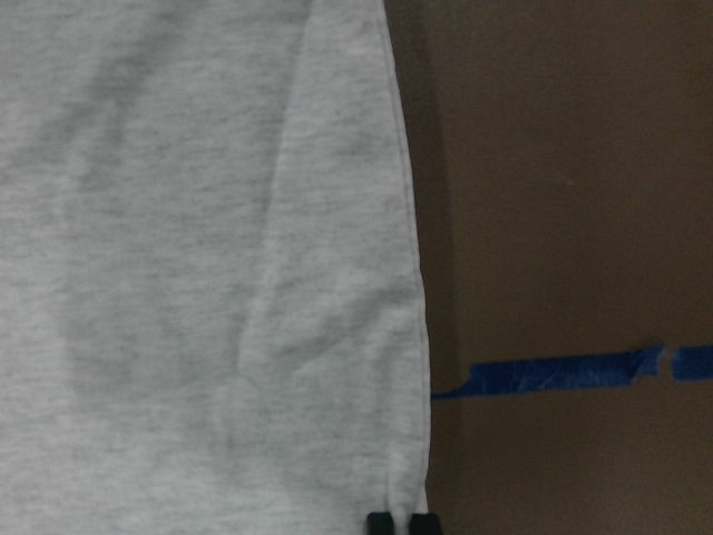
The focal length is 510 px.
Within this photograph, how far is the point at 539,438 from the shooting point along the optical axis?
0.154 metres

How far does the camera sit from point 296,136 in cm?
14.4

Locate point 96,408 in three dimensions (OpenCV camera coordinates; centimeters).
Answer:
(-7.7, 4.2, 15.1)

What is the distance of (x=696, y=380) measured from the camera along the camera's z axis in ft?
0.498

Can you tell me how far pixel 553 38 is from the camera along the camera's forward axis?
145mm

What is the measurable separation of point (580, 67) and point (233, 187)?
0.104 m

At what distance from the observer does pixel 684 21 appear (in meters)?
0.145

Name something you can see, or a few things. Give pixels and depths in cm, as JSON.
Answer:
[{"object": "brown table", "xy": [556, 167], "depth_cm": 14.8}, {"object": "grey shirt", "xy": [199, 256], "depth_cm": 14.9}, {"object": "T-shirt", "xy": [199, 280], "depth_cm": 14.9}]

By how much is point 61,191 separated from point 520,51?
137mm

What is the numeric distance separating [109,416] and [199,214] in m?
0.065

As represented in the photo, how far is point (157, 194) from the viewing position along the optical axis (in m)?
0.147

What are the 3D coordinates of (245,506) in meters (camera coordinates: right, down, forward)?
(-0.033, 0.071, 0.151)

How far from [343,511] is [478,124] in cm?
11.8

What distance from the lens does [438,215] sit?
0.489ft

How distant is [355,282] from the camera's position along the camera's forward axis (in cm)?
14.4
